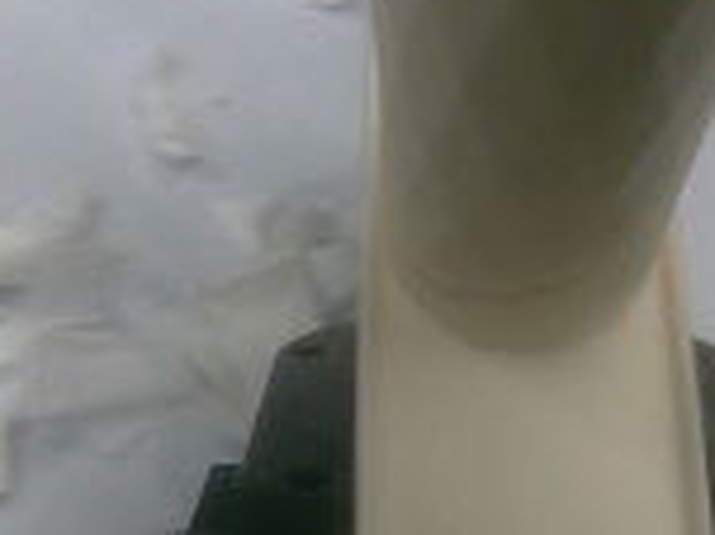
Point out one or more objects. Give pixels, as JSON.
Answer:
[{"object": "handle", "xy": [570, 49]}]

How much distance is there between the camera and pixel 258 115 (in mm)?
194

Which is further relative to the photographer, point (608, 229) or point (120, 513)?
point (120, 513)

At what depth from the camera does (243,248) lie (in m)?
0.176

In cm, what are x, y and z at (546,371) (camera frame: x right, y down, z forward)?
(1.6, 0.9, 8.7)

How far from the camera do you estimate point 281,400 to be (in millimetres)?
94

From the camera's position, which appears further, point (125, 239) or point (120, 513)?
point (125, 239)

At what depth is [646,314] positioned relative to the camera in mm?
90

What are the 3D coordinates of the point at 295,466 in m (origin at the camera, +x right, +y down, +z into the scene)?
(-0.005, 0.016, 0.084)

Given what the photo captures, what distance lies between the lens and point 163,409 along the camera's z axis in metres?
0.155

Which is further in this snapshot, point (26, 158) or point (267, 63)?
point (267, 63)

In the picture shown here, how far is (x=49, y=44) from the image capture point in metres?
0.191

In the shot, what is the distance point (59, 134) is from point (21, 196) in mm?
15

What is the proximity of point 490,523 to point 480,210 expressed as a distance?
0.024m

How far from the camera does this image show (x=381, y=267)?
94mm

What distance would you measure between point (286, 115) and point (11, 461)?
0.083 meters

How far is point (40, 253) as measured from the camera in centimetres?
16.6

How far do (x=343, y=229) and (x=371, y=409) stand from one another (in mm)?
100
